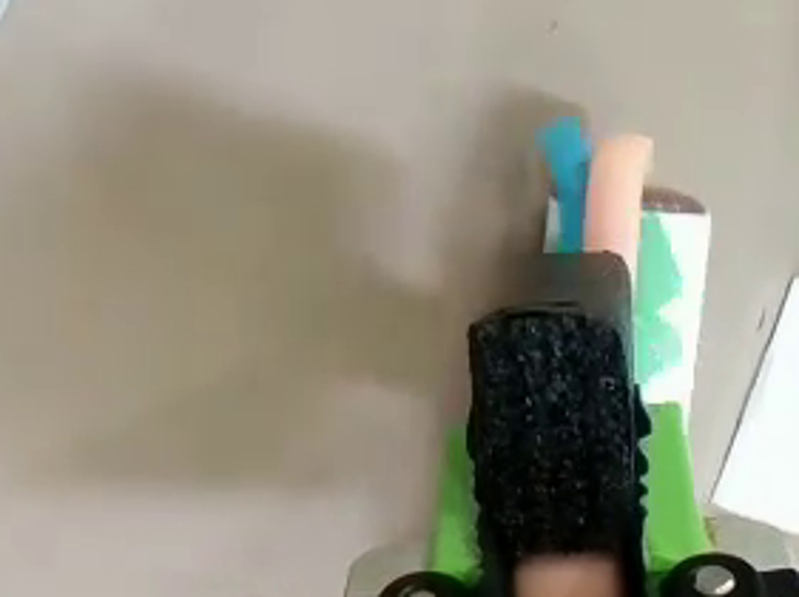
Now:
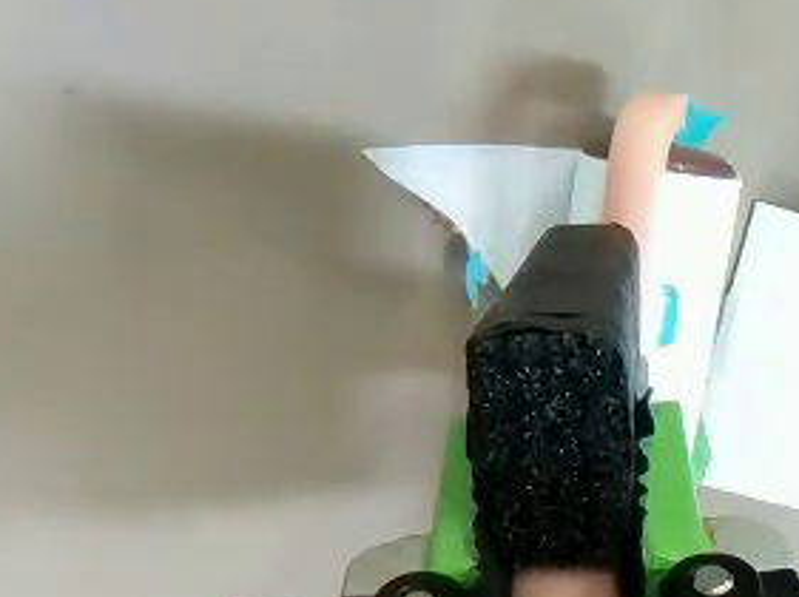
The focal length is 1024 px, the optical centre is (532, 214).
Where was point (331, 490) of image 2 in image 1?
hidden
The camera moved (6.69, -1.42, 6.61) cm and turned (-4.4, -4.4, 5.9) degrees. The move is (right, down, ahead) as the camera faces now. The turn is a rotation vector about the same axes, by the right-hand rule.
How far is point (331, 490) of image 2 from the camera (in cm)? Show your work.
Match in image 1: hidden, so can't triangulate
Depth by eye ≈ 23.1 cm
